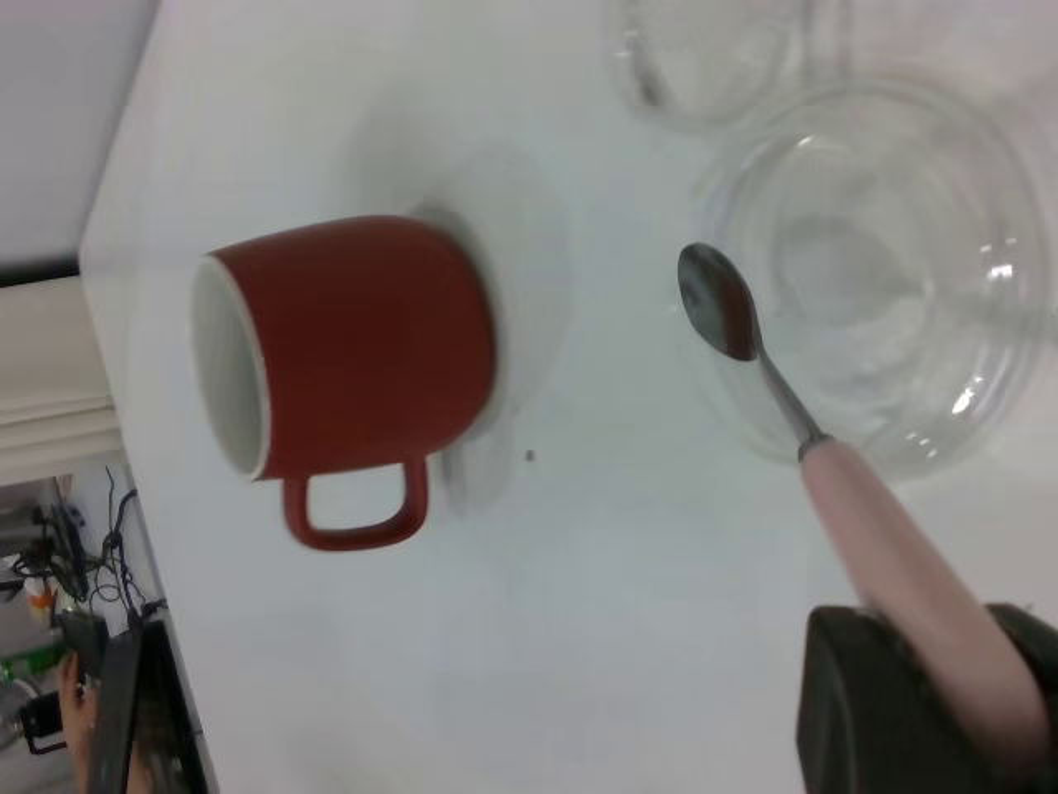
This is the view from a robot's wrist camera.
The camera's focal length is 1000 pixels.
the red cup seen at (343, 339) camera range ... 322 mm
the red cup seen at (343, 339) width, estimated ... 108 mm
